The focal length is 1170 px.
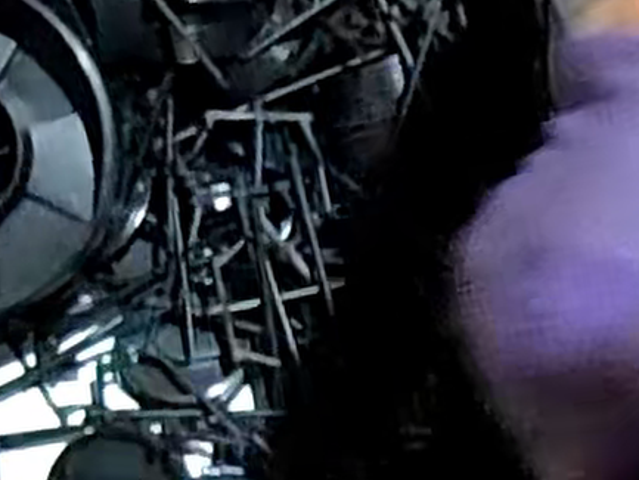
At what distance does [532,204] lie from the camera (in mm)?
294

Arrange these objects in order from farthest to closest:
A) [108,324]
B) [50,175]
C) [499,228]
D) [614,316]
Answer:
1. [108,324]
2. [50,175]
3. [499,228]
4. [614,316]

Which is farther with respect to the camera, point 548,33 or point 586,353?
point 548,33

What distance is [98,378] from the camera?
0.589 meters

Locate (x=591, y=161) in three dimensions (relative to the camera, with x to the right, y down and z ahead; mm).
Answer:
(63, -18, 280)

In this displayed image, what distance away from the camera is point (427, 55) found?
22.71 inches

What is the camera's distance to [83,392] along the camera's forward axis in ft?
1.925

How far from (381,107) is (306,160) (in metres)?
0.046

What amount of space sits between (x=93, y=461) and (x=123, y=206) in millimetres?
127

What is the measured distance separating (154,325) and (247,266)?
57 millimetres

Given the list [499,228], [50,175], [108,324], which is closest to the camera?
[499,228]

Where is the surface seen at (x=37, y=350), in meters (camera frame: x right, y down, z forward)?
(-0.144, 0.056, 0.587)

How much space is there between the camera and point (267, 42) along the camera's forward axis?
58.1 cm

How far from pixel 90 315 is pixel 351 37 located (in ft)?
0.636

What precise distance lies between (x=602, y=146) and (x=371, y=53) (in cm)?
31.9

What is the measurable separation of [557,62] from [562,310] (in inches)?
12.54

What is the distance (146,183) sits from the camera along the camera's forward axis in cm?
58.0

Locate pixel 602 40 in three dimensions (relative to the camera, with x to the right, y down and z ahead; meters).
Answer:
(0.067, -0.047, 0.285)

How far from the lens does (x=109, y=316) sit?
59.4cm

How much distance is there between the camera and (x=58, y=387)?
0.587 metres

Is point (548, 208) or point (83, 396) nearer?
point (548, 208)

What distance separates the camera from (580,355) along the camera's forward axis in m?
0.274
